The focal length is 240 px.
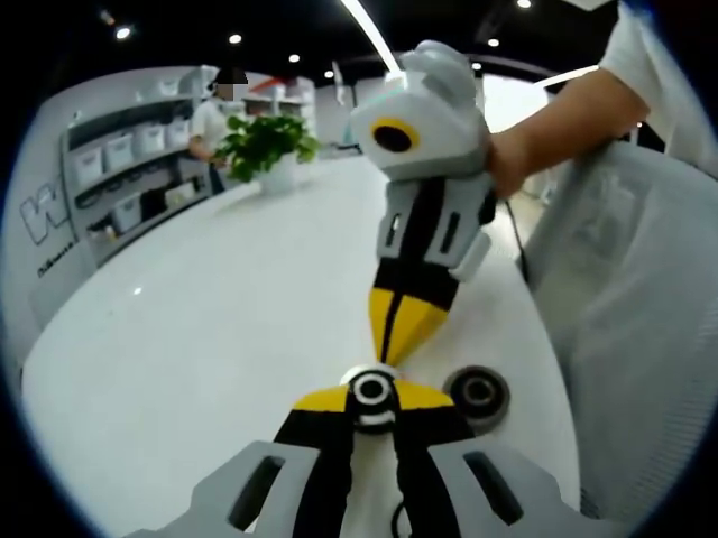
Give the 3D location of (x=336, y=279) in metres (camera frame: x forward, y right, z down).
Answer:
(0.253, -0.033, 0.005)

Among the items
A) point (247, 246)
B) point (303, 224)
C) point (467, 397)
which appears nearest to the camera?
point (467, 397)

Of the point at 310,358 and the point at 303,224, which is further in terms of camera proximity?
the point at 303,224

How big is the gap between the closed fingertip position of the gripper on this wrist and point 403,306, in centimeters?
4.8

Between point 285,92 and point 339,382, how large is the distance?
13.750 ft

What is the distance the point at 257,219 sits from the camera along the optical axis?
0.491 metres

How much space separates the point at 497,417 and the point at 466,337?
0.078m

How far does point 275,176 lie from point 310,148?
0.150 m

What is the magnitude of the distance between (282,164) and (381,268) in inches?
26.68

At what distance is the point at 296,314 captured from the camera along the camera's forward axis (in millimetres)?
209

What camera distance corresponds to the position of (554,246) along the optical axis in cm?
20.9

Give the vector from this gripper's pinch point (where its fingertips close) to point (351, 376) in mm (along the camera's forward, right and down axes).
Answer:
(14, -12, 0)

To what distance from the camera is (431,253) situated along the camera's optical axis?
0.433 ft

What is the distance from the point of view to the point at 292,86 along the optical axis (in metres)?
2.919

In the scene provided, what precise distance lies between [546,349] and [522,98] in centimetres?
542.3

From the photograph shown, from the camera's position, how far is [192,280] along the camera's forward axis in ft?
0.933

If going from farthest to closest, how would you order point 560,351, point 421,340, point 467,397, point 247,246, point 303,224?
point 303,224 > point 247,246 > point 560,351 > point 421,340 > point 467,397

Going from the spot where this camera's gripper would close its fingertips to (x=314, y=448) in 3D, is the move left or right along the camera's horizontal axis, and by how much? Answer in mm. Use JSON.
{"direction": "left", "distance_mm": 20}

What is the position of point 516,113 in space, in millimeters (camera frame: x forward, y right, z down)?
(3214, 2972, -3204)

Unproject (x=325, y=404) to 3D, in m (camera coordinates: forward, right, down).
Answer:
(0.088, -0.017, 0.053)

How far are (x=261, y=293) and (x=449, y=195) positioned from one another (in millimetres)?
210

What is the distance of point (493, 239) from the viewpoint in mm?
306

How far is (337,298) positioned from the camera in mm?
225

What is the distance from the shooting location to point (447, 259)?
0.125m

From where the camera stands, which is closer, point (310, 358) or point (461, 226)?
point (461, 226)

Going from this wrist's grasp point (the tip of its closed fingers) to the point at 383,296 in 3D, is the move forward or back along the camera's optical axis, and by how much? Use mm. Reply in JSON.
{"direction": "forward", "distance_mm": 34}
